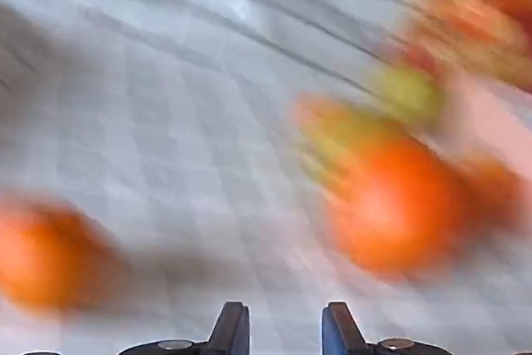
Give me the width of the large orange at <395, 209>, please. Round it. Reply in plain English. Around 8 centimeters across.
